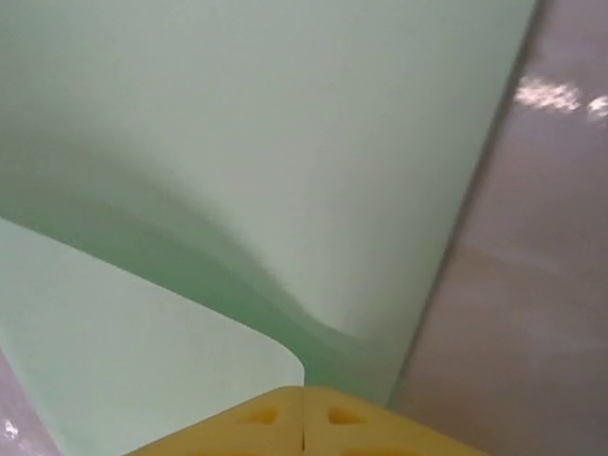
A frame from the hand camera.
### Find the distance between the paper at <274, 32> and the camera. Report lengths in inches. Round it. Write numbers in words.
four inches

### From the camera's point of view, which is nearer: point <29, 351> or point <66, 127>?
point <66, 127>

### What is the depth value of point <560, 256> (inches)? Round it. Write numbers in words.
three inches

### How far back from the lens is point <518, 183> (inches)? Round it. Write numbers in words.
three inches

